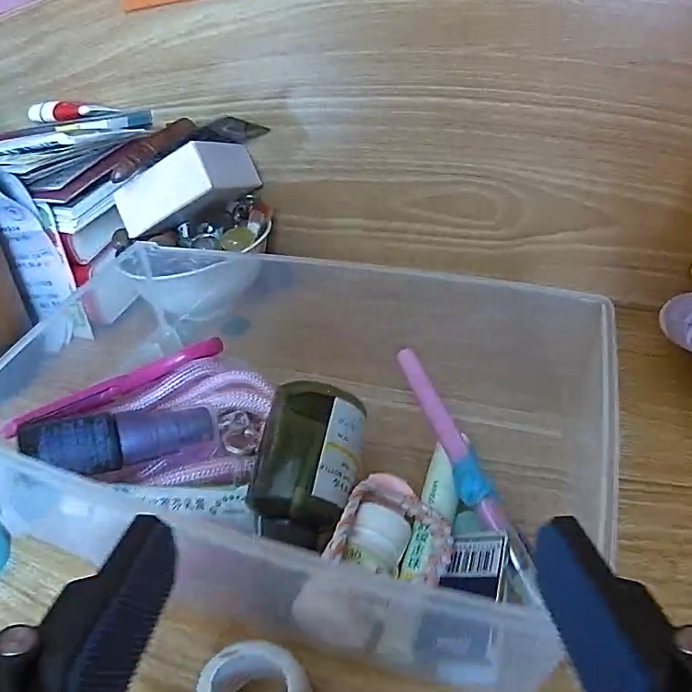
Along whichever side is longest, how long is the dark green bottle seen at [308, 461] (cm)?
Maybe 6 cm.
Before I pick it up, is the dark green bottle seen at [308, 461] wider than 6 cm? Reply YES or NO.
NO
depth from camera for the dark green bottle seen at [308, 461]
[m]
Looks like 0.21 m.
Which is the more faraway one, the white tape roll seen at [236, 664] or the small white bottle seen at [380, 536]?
The small white bottle is further.
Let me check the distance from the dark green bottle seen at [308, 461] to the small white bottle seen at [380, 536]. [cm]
4 cm
